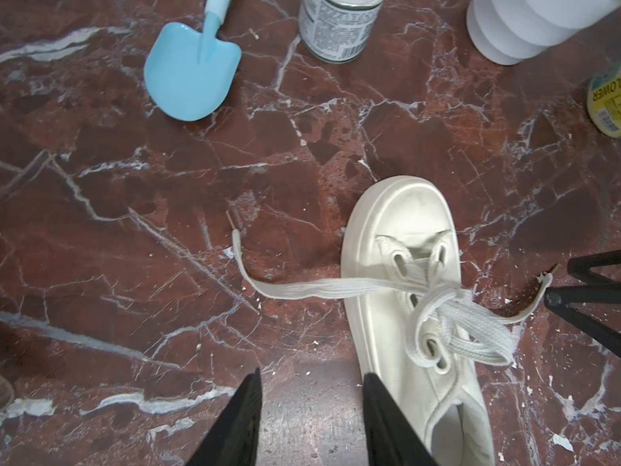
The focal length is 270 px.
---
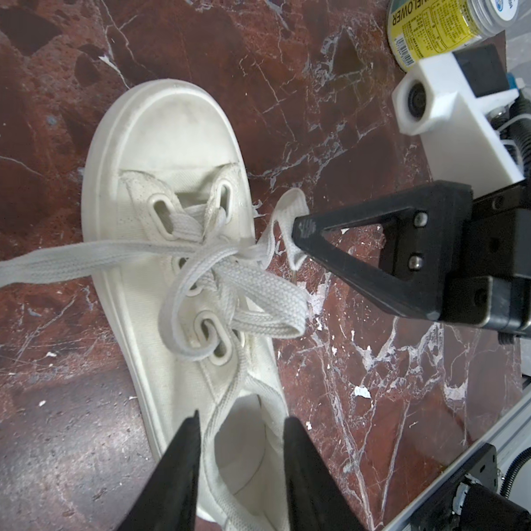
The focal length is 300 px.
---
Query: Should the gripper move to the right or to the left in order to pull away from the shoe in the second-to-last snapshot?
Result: Left
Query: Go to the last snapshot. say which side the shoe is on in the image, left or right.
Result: Left
